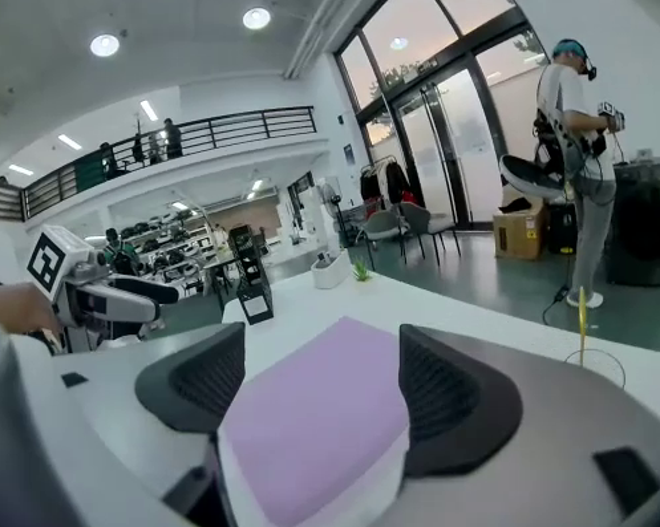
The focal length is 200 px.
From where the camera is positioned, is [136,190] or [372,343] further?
[136,190]

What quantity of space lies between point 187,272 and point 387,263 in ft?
13.505

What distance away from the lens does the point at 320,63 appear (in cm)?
323.5

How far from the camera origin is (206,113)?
128.78 inches

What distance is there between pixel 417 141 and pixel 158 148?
5.176 metres

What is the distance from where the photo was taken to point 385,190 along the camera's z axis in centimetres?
316.2

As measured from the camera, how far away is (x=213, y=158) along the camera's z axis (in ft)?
10.928

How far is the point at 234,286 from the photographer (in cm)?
378.6

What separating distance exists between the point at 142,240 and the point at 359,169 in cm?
493.0

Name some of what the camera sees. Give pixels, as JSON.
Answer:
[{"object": "folder", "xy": [318, 433]}]

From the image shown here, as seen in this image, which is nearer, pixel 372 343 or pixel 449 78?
pixel 372 343

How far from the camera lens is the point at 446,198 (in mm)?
2945

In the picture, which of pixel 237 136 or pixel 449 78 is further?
pixel 237 136

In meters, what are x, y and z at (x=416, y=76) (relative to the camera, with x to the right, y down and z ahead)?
(1.405, -2.815, 2.165)

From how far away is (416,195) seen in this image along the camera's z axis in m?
3.389

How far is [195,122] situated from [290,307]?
15.956 ft

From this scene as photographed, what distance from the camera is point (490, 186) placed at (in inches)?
89.75

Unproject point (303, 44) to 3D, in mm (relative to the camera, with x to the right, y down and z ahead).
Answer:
(-517, -4711, 2786)
